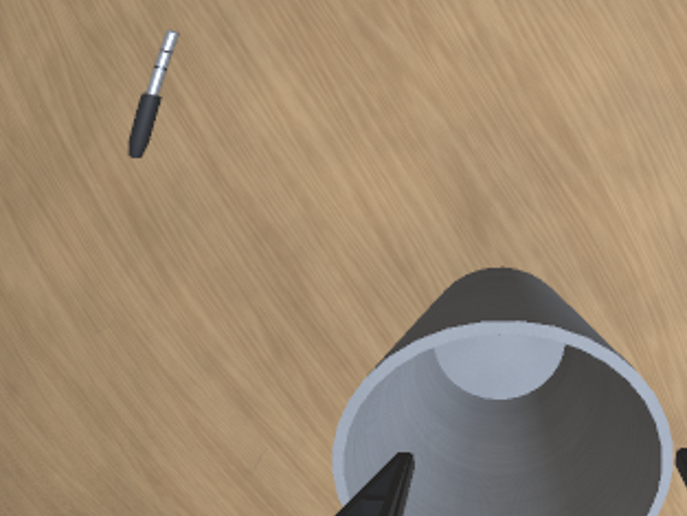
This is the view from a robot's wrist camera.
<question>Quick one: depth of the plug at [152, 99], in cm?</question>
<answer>Approx. 22.3 centimetres</answer>
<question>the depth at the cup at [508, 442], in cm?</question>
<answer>Approx. 18.8 centimetres</answer>
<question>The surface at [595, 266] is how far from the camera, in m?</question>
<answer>Approx. 0.196 metres</answer>
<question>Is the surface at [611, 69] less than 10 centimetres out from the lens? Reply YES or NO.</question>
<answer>NO</answer>
